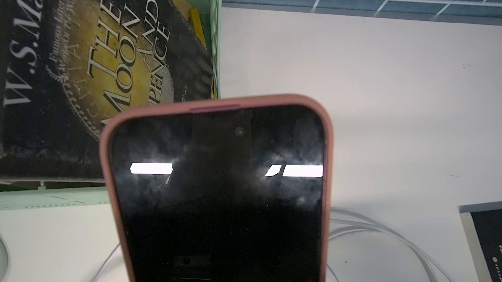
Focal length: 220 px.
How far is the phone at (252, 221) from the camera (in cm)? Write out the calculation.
Real span ≈ 6.7 cm
Endpoints: (116, 223), (328, 221)
Apparent span = √((328 - 116)² + (223 - 221)²) = 212 px
Distance from the camera = focal length × real span / apparent span = 220 × 6.7 / 212 = 7.0 cm
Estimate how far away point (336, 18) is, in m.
0.39
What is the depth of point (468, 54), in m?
0.40
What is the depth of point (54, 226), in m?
0.27
